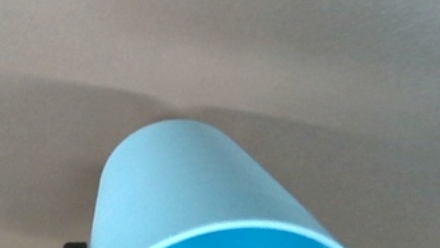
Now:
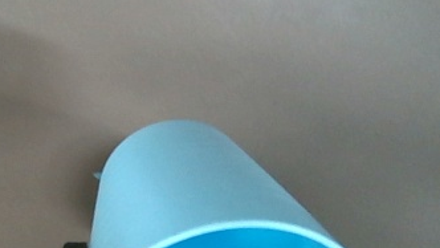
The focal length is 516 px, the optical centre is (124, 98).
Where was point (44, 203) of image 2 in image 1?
out of view
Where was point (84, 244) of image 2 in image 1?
on the gripper
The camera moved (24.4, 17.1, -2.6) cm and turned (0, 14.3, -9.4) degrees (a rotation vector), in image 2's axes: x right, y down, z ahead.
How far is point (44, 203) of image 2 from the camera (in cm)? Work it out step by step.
Same point in image 1: out of view, so can't triangulate
Depth ~ 36.0 cm
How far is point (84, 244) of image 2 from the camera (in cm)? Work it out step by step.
Same point in image 1: it moves with the camera, so can't triangulate
Depth ~ 16.3 cm
